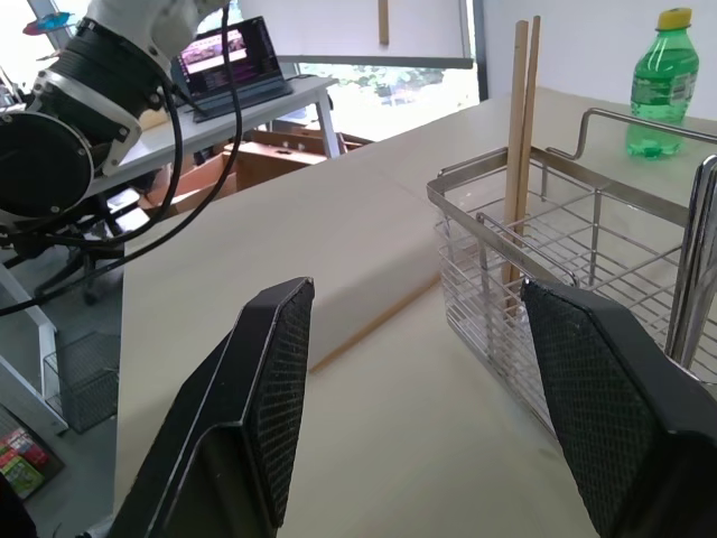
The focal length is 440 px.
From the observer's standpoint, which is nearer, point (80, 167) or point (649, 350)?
point (649, 350)

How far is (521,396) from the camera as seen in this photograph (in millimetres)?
313

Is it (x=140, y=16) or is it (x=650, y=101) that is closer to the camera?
(x=140, y=16)

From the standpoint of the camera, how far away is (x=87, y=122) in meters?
0.271

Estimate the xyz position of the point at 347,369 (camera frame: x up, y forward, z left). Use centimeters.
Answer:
(-8.7, 38.4, 0.5)

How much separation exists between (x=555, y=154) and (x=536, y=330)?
0.827 ft

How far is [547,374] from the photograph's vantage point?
0.291 ft

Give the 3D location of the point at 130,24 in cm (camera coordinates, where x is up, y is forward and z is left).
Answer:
(15.1, 26.9, 13.7)

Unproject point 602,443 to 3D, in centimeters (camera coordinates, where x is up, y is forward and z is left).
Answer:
(-2.7, 6.7, -3.8)

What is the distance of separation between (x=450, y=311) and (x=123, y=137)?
0.927 feet

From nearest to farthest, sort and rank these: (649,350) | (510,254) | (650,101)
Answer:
1. (649,350)
2. (510,254)
3. (650,101)

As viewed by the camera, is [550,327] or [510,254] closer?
[550,327]

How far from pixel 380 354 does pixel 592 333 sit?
0.326 meters

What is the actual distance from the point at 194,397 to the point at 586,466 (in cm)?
6.3

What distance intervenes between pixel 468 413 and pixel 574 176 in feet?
0.602

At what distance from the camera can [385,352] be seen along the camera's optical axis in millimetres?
391

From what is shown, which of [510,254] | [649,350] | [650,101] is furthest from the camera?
[650,101]

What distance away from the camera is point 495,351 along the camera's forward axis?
0.332m

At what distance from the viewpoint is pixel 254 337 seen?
70 millimetres

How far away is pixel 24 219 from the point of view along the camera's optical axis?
0.852 feet

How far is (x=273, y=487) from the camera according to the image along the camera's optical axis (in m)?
0.066

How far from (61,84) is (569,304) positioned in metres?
0.305

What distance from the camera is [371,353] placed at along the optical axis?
393mm
